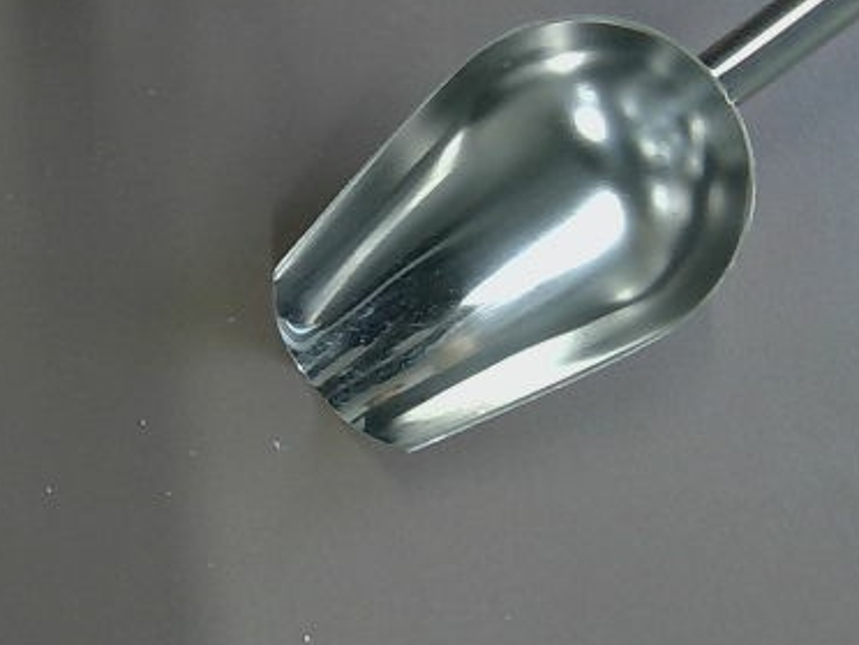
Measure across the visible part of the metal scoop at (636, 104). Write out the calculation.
Real span ≈ 7.8 cm
Edges: (553, 21), (749, 217)
Apparent span = √((749 - 553)² + (217 - 21)²) = 277 px
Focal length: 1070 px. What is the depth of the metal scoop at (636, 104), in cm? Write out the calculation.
Distance from the camera = focal length × real span / apparent span = 1070 × 7.8 / 277 = 30.1 cm
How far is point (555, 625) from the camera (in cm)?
34.3
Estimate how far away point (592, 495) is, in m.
0.343
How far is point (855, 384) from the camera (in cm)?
34.2
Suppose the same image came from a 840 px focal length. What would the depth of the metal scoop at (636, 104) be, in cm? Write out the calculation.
Distance from the camera = focal length × real span / apparent span = 840 × 7.8 / 277 = 23.7 cm
